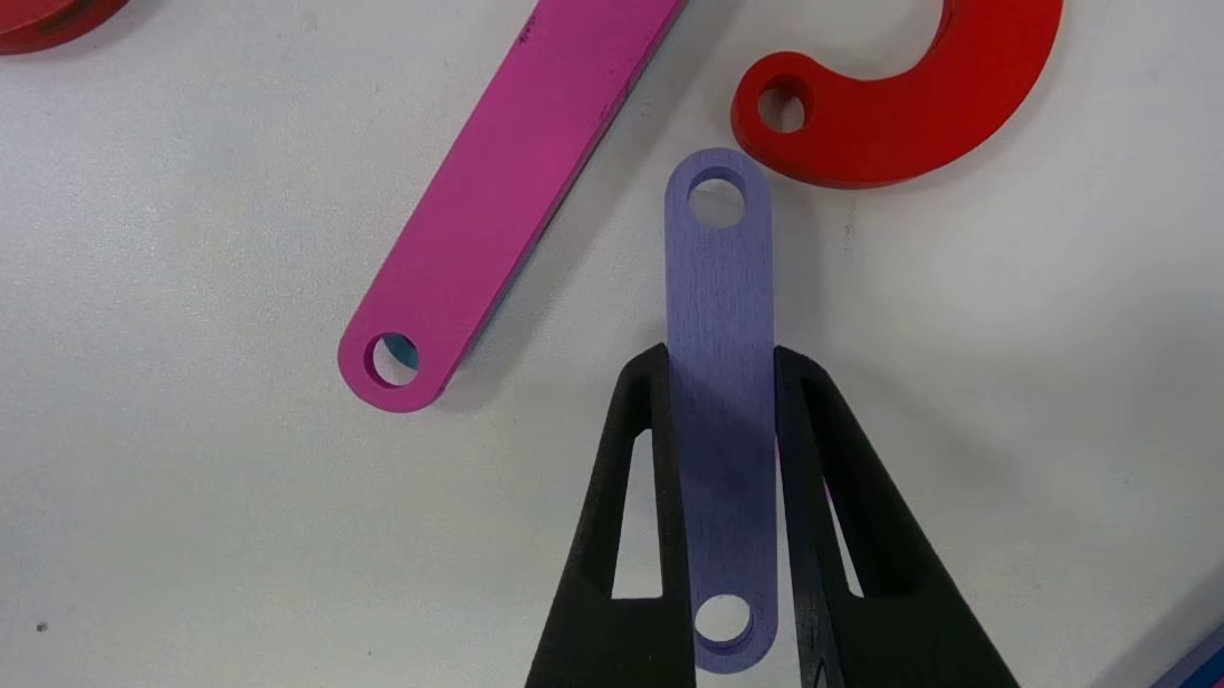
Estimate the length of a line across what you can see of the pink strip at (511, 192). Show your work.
True size ≈ 2.1 cm
Edges: (448, 153), (553, 218)
Apparent size = sqrt((553 - 448)^2 + (218 - 153)^2) = 123 px
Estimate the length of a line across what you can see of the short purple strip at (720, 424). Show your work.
True size ≈ 8.9 cm
Edges: (718, 147), (723, 673)
Apparent size = sqrt((723 - 718)^2 + (673 - 147)^2) = 526 px
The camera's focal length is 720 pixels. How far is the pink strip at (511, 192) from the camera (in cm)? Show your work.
Distance from the camera = focal length * true size / apparent size = 720 * 2.1 / 123 = 12.3 cm
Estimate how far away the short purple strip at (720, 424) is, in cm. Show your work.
Distance from the camera = focal length * true size / apparent size = 720 * 8.9 / 526 = 12.2 cm
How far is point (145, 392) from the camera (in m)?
0.136
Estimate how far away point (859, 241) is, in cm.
13.7
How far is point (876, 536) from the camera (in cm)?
9.0
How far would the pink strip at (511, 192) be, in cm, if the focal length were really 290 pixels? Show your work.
Distance from the camera = focal length * true size / apparent size = 290 * 2.1 / 123 = 5.0 cm
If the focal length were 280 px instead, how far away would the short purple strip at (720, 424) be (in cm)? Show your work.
Distance from the camera = focal length * true size / apparent size = 280 * 8.9 / 526 = 4.7 cm
